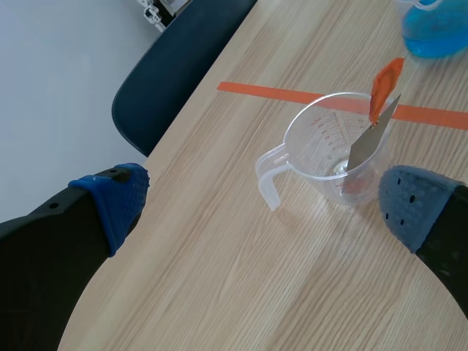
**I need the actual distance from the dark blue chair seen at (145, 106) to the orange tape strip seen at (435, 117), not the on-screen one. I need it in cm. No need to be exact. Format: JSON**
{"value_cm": 54}

